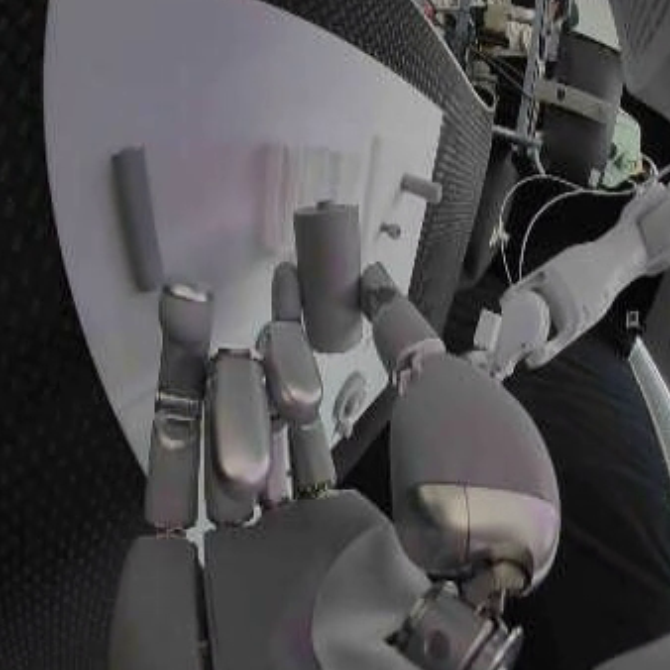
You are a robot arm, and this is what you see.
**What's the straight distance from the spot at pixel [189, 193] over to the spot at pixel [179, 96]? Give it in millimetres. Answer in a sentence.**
Going straight from the spot at pixel [189, 193] to the spot at pixel [179, 96] covers 38 millimeters.

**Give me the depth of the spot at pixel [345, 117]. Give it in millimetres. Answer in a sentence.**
The spot at pixel [345, 117] lies at roughly 174 millimeters from the camera.

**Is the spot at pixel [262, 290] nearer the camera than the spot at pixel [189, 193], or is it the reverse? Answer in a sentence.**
Between the spot at pixel [262, 290] and the spot at pixel [189, 193], the one more in the foreground is the spot at pixel [189, 193].

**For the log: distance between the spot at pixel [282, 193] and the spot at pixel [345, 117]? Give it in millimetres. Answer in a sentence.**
The direct distance between the spot at pixel [282, 193] and the spot at pixel [345, 117] works out to 72 millimeters.

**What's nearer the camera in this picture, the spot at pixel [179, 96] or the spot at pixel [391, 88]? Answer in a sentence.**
When the spot at pixel [179, 96] and the spot at pixel [391, 88] are compared by distance to the camera, the closer is the spot at pixel [179, 96].

